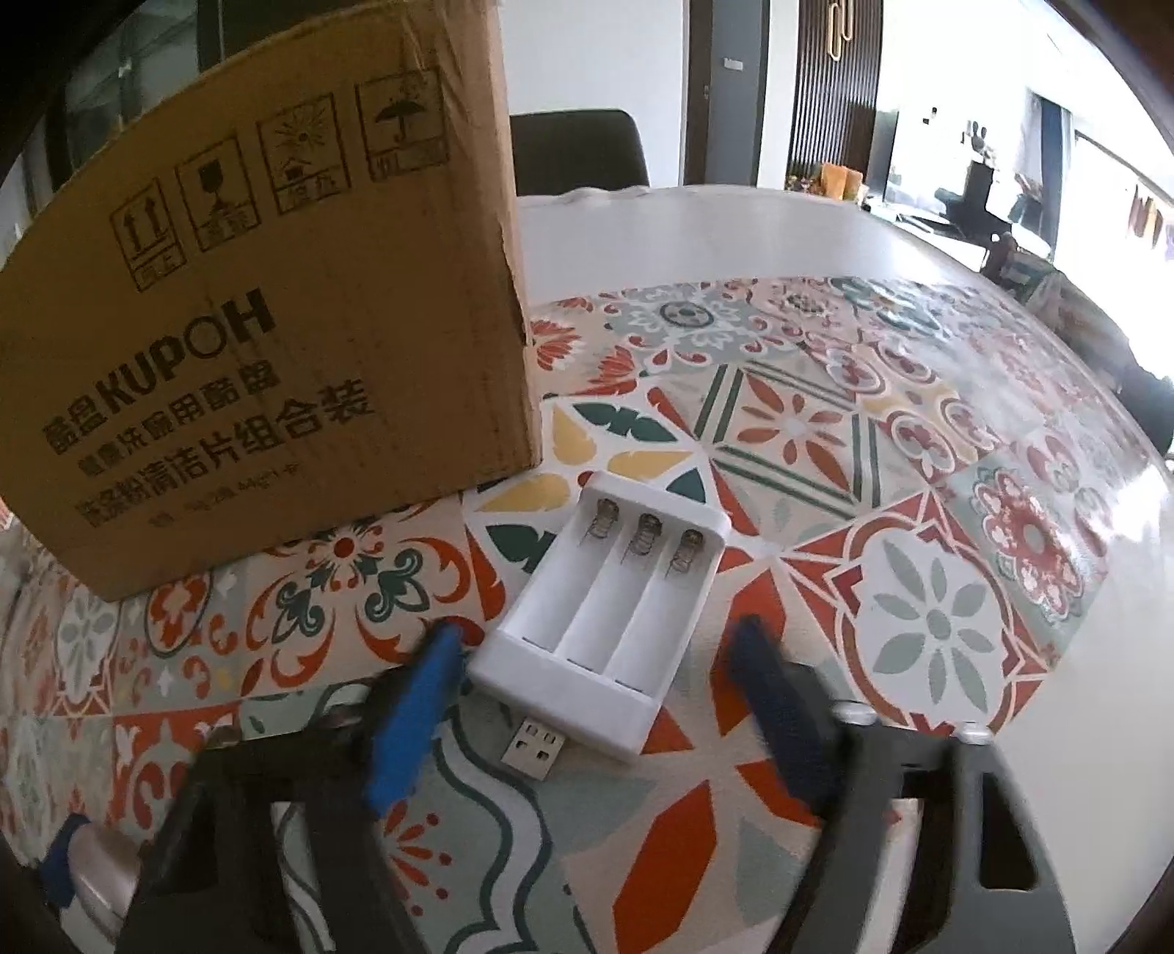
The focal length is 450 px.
### How wide is the white battery charger, so I know how far to open the claw (centimeters)? Format: JSON
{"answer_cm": 5}

